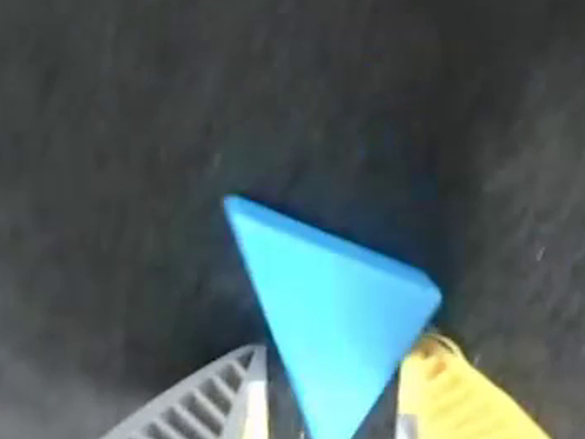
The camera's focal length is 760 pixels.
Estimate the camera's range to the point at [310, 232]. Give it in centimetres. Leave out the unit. 11.8
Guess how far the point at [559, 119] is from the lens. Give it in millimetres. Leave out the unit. 118
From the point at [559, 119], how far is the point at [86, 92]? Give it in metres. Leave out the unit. 0.071
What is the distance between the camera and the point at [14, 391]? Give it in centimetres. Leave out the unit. 12.4
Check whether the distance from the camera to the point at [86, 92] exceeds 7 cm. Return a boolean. true
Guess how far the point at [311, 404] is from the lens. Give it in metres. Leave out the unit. 0.130
